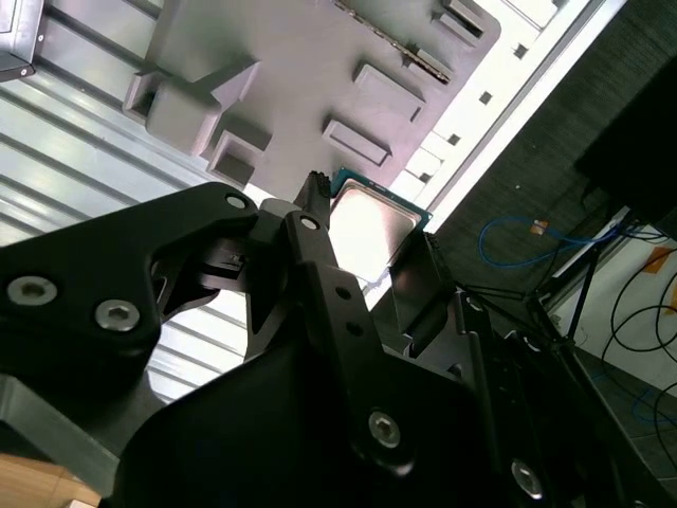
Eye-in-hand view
[request] Say whether pixel (632,422) sits closer to the lens than pixel (102,334) does. Answer yes or no.
[reply] No
[request] How far into the scene is pixel (647,436), counting from the camera? A rough figure will do.
[reply] 173 centimeters
[request] Pixel (198,354) closer than 99 centimeters to the lens? Answer yes or no.
[reply] Yes
